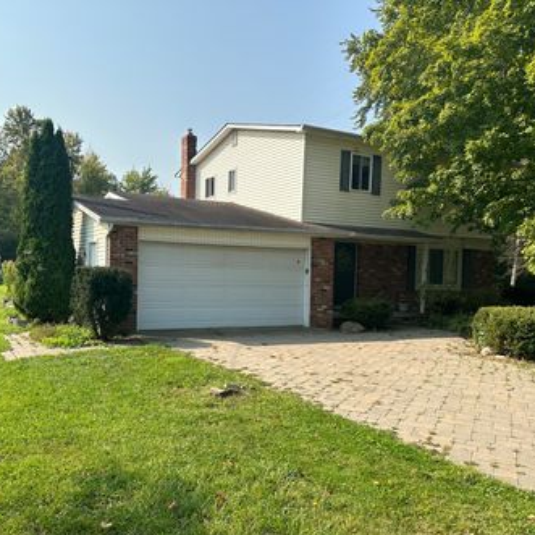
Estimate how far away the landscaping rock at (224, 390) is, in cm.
636.5
